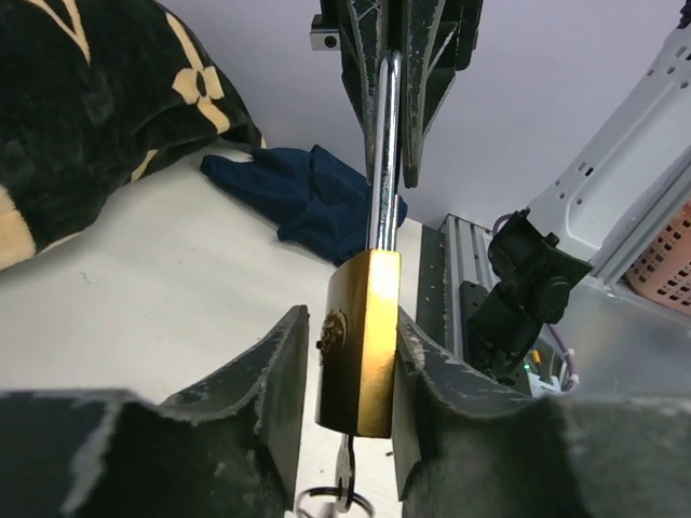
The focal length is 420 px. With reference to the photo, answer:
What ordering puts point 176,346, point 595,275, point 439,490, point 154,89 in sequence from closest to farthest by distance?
point 439,490 < point 176,346 < point 154,89 < point 595,275

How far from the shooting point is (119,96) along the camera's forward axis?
0.376 m

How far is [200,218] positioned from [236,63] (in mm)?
327

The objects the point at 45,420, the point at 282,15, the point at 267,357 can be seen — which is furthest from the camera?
the point at 282,15

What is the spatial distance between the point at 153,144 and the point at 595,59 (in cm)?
59.2

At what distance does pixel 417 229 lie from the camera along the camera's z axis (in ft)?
2.178

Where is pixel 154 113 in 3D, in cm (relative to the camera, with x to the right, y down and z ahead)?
(-20.2, -14.8, 42.9)

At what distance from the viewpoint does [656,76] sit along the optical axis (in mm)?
326

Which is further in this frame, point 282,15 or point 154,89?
point 282,15

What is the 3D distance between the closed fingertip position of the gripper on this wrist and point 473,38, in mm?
138

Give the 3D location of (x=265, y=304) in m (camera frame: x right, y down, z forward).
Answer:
(-0.086, 0.046, 0.414)

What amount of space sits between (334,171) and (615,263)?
49.9cm

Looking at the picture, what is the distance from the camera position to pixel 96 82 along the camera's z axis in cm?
35.2

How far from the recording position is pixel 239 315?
391mm

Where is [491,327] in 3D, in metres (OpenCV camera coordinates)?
(0.149, 0.074, 0.450)

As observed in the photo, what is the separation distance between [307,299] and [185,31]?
14.79 inches

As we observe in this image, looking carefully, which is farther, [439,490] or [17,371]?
[17,371]

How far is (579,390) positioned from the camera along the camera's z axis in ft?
1.540

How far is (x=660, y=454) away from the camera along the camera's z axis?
3.1 cm

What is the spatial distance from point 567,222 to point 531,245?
37mm

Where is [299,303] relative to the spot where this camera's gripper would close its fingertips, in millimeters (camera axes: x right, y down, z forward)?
(-51, 27, 283)

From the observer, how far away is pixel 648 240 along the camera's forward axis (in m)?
0.679

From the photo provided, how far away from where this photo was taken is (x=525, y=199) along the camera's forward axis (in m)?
0.716

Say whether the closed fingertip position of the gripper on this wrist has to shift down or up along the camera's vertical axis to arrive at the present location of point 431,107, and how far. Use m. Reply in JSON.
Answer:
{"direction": "up", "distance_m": 0.085}

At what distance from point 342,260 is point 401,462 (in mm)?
416

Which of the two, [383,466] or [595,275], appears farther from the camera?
[595,275]

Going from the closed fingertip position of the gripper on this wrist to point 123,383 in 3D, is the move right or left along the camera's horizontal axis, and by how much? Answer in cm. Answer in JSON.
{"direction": "left", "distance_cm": 16.2}
